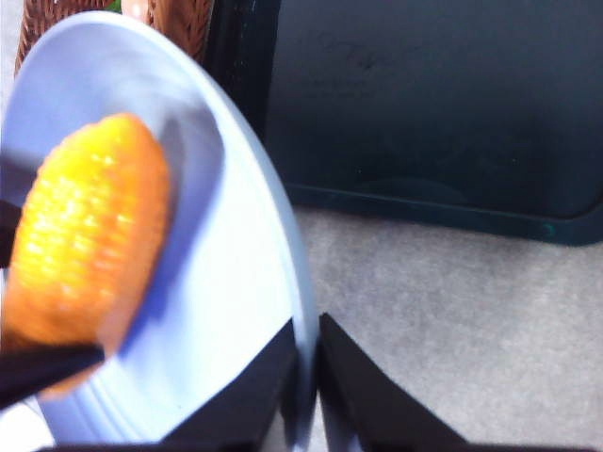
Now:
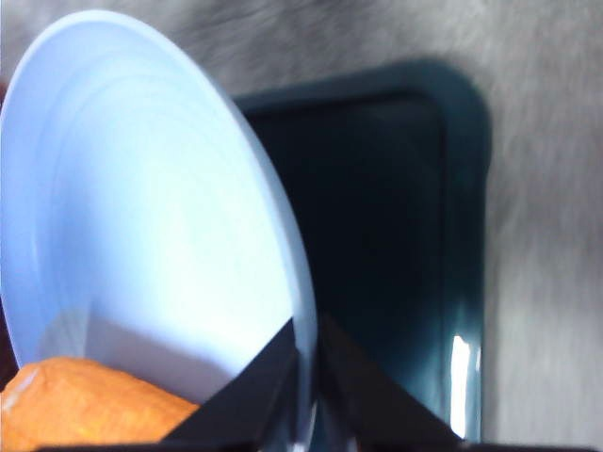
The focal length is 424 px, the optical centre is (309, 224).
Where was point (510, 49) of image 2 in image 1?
out of view
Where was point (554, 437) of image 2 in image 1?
out of view
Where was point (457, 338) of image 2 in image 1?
out of view
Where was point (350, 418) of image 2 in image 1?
on the gripper
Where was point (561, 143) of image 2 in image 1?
out of view
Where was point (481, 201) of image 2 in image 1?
out of view
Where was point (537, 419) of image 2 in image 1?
out of view
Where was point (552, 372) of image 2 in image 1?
out of view
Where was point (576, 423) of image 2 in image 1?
out of view
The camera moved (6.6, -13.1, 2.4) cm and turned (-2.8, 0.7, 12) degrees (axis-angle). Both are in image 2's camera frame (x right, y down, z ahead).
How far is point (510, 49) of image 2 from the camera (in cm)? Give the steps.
Match in image 1: out of view, so can't triangulate
Estimated depth ~ 13.4 cm
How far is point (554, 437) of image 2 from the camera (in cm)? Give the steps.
Match in image 1: out of view, so can't triangulate
Estimated depth ~ 13.1 cm
